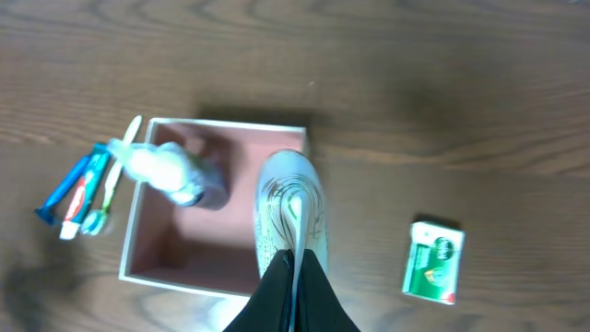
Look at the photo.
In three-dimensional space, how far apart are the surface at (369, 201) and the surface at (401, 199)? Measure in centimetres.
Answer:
4.3 centimetres
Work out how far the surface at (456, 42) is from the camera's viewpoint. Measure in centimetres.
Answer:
43.2 centimetres
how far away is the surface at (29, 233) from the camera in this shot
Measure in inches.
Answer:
17.9 inches
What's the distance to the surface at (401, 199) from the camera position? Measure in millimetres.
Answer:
400 millimetres
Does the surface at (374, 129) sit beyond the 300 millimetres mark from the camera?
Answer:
yes
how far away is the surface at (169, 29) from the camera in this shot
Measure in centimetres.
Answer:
49.4 centimetres
